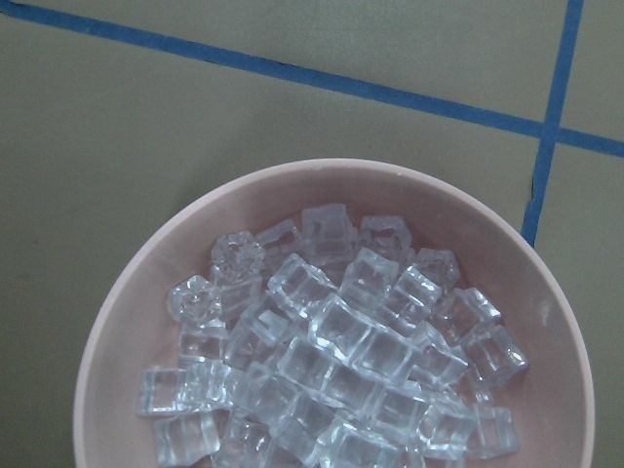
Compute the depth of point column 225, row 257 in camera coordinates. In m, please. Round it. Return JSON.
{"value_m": 0.22}
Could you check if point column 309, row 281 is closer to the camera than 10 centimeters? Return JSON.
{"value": false}
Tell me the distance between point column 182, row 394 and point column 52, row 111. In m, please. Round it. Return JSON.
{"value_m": 0.19}
